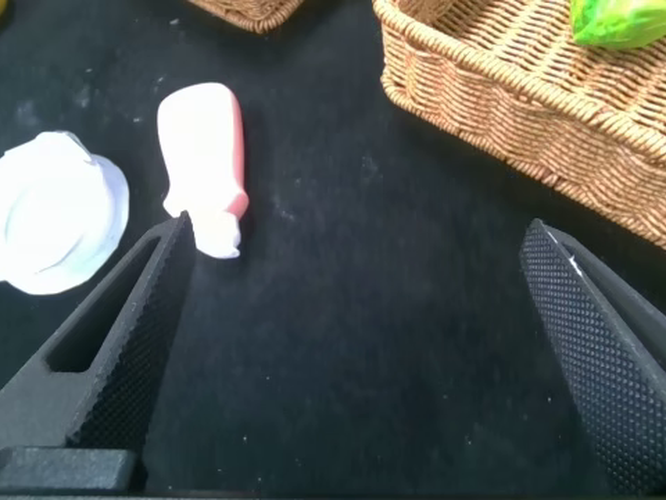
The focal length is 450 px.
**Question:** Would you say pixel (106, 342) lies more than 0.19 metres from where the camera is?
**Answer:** No

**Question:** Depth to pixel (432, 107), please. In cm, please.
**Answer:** 27.1 centimetres

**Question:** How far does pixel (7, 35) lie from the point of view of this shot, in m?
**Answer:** 0.394 metres

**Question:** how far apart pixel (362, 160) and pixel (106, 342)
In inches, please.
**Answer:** 8.8 inches

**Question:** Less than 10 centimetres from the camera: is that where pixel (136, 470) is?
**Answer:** Yes

